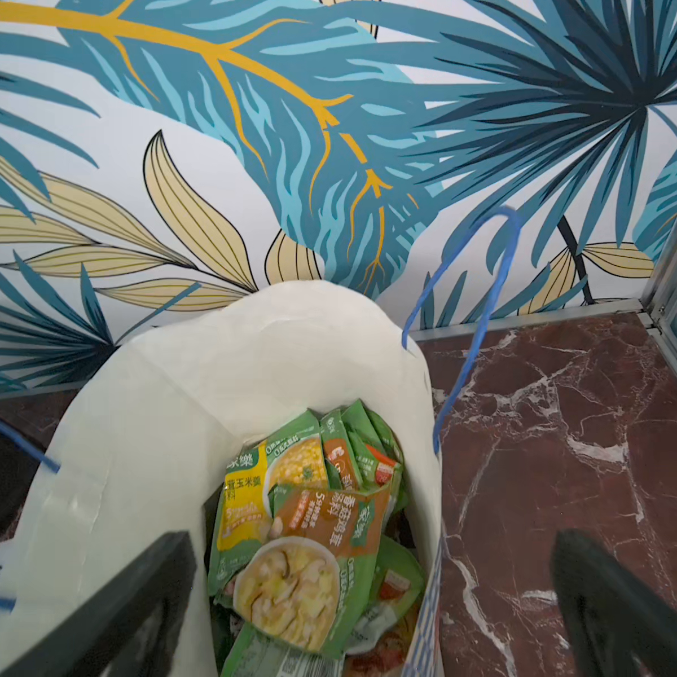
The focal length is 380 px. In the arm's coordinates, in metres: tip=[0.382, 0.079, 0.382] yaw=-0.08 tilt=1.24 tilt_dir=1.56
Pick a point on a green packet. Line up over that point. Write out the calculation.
Green packet: at (400, 574)
Where the gripper would land: (416, 630)
Offset right in the picture ≈ -0.025 m
Offset up in the picture ≈ 0.058 m
Picture right, in the arm's axes = (cos(yaw), sin(yaw)) = (cos(-0.08), sin(-0.08)) = (0.997, -0.080)
Picture up, in the arm's axes = (-sin(yaw), cos(yaw)) = (0.080, 0.997)
Move = offset right · picture right + offset up · picture up = -0.025 · (0.997, -0.080) + 0.058 · (0.080, 0.997) = (-0.020, 0.060) m
Target = tip + move = (0.382, 0.079) + (-0.020, 0.060) = (0.362, 0.139) m
Distance to move = √((-0.020)² + 0.060²) = 0.063 m
Lined up before moving (within 0.02 m)? 0.063 ≥ 0.02, so no
